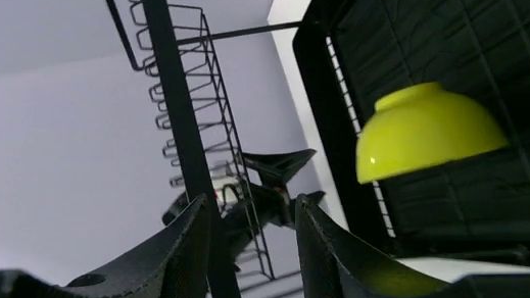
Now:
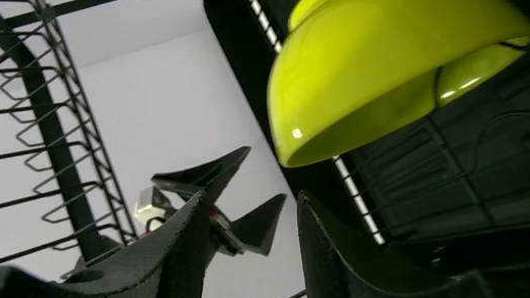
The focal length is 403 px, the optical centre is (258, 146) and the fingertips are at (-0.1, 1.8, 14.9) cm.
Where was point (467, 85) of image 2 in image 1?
[470, 155]
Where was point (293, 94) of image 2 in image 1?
[374, 155]
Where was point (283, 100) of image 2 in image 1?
[368, 153]
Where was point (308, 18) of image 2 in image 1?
[390, 109]
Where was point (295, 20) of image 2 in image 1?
[380, 106]
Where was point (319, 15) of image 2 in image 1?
[398, 111]
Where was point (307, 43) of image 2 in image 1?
[388, 126]
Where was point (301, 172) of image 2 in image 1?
[344, 178]
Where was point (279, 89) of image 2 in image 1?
[365, 149]
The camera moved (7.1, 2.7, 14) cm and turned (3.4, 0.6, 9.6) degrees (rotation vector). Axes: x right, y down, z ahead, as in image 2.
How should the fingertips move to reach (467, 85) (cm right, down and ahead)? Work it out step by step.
Same point in image 1: (470, 155)
Lens distortion: small
With the camera's turn undone = (470, 155) rotated by (-3.4, -0.6, -9.6) degrees = (465, 144)
Shift in y = 144 − 85 = 59 px
Pixels from centre = 144 − 146 = -2 px
Depth = (focal length × move down − pixels from centre × move ahead) / shift = (403 × 2.7 − (-2) × 14) / 59 = (1088.1 − (-28)) / 59 = 1116.1 / 59 = 18.9 cm
Right of the camera = (x − centre x) × depth / focal length = (467 − 258) × 18.9 / 403 = 9.8 cm
Down from the camera = (y − centre y) × depth / focal length = (85 − 146) × 18.9 / 403 = -2.9 cm
From the fingertips = (right, down, depth) − fingertips = (9.8, -2.9, 18.9) − (-0.1, 1.8, 14.9) = (9.9, -4.7, 4.0) cm
Between the fingers? no
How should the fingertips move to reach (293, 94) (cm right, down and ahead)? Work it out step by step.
Same point in image 1: (374, 155)
Lens distortion: small
With the camera's turn undone = (374, 155) rotated by (-3.4, -0.6, -9.6) degrees = (372, 160)
Shift in x = 372 − 293 = 79 px
Pixels from centre = 372 − 258 = 114 px
Depth = (focal length × move right − pixels from centre × move ahead) / shift = (403 × 7.1 − 114 × 14) / 79 = (2861.3 − 1596) / 79 = 1265.3 / 79 = 16.0 cm
Right of the camera = (x − centre x) × depth / focal length = (293 − 258) × 16.0 / 403 = 1.4 cm
Down from the camera = (y − centre y) × depth / focal length = (94 − 146) × 16.0 / 403 = -2.1 cm
From the fingertips = (right, down, depth) − fingertips = (1.4, -2.1, 16.0) − (-0.1, 1.8, 14.9) = (1.5, -3.9, 1.1) cm
Between the fingers? no
